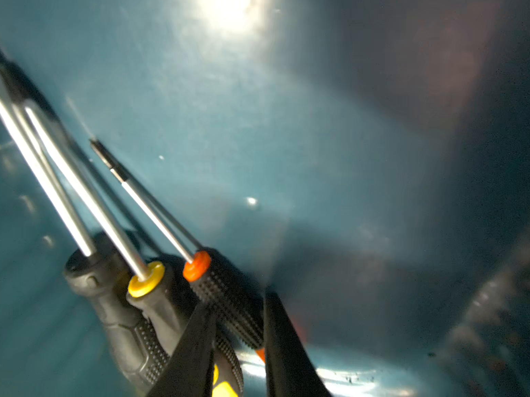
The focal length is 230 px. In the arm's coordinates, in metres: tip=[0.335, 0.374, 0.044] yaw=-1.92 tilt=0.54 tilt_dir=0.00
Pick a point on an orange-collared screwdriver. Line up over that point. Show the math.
Orange-collared screwdriver: at (196, 265)
Spot straight below the gripper: (250, 318)
Gap right in the image: about -0.019 m
Gap up in the image: about 0.022 m
Image right, in the arm's axes = (cos(yaw), sin(yaw)) = (cos(-1.92), sin(-1.92)) = (-0.342, -0.940)
Image up, in the arm's axes = (-sin(yaw), cos(yaw)) = (0.940, -0.342)
Move = gap right * image right + gap up * image up = -0.019 * (-0.342, -0.940) + 0.022 * (0.940, -0.342) = (0.027, 0.010) m
Target = tip + move = (0.335, 0.374) + (0.027, 0.010) = (0.362, 0.384) m
Distance to move = sqrt(0.027^2 + 0.010^2) = 0.029 m
Lined up before the move (within 0.02 m)? 0.029 >= 0.02, so no
